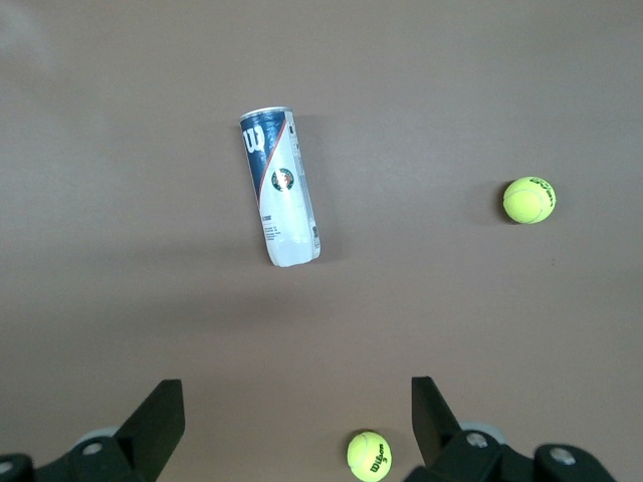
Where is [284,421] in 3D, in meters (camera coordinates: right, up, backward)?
(-0.063, -0.288, -0.624)

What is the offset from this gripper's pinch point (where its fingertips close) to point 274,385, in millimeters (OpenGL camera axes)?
(-67, -167, -453)

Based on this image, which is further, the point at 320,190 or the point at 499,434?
the point at 499,434

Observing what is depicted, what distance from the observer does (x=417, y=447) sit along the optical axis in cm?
63.3

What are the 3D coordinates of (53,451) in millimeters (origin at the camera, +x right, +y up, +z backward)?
(-439, -340, -627)

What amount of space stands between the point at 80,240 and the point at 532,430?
77.6 centimetres

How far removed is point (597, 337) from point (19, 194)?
917 mm

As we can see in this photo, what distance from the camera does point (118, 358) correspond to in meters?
0.609

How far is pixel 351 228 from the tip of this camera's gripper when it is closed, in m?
0.436

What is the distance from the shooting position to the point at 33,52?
55.2 centimetres

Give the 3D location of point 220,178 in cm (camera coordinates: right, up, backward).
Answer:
(-15.4, 9.6, -57.8)

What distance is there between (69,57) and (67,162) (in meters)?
0.149

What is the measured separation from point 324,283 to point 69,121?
445 mm

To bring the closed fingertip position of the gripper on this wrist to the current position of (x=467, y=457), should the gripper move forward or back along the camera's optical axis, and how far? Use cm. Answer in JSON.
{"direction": "back", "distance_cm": 6.6}

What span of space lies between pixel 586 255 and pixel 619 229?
6.3 cm

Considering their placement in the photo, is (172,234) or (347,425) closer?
(172,234)

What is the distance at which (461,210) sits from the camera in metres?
0.586

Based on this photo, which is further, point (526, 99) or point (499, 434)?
point (499, 434)

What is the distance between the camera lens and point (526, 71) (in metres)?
0.562

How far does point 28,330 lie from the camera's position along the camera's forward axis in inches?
23.69

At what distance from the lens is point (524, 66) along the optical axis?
56.1cm

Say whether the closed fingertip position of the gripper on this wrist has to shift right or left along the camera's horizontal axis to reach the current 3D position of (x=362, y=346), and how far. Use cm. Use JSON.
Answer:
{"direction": "right", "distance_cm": 7.1}

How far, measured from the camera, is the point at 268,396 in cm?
61.9

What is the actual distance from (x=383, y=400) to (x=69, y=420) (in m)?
0.506

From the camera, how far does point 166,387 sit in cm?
13.9
